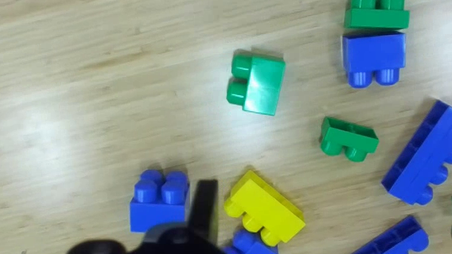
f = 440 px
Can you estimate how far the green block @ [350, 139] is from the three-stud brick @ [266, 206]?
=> 131 millimeters
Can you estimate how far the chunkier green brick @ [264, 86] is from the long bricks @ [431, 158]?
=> 222 millimeters
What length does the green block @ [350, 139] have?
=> 67 millimeters
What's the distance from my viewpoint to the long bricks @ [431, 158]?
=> 530 millimeters
